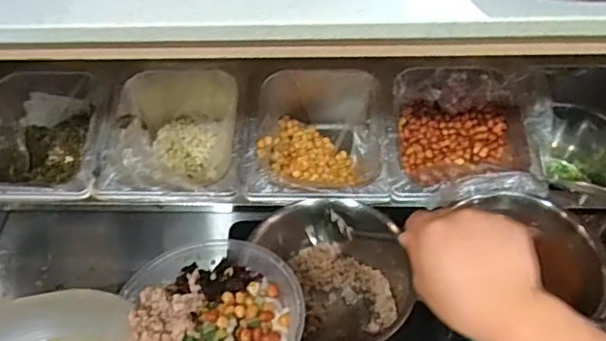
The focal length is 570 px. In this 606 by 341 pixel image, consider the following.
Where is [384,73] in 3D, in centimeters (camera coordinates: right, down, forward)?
(9.2, -11.0, 64.2)

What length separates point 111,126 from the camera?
64.4 cm

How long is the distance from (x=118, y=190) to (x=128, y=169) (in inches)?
1.03

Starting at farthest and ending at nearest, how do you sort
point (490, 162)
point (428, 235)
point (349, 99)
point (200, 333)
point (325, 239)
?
point (349, 99), point (490, 162), point (325, 239), point (200, 333), point (428, 235)

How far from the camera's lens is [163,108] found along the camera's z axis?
724mm

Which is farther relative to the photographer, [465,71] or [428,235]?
[465,71]

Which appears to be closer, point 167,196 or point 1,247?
point 167,196

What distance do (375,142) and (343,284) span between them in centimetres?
16.0

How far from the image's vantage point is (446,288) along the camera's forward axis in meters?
0.363

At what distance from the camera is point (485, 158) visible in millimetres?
623

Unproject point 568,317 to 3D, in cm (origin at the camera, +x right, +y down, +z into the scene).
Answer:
(15.3, 8.5, 32.9)

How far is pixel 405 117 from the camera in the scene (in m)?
0.663

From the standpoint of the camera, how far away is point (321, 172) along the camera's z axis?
0.688 meters

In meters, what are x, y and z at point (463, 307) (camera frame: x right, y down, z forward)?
(0.101, 0.086, 0.355)

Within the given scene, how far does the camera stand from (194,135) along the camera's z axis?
2.416 ft

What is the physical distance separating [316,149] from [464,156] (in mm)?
177

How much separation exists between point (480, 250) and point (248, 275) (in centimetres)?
19.5

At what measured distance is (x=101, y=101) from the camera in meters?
0.665

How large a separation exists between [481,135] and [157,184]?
36.5 centimetres

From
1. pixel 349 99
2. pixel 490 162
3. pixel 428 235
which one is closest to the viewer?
pixel 428 235

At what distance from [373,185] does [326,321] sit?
0.149 m

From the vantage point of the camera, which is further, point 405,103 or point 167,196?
point 405,103

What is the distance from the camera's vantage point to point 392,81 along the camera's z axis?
64.3 centimetres
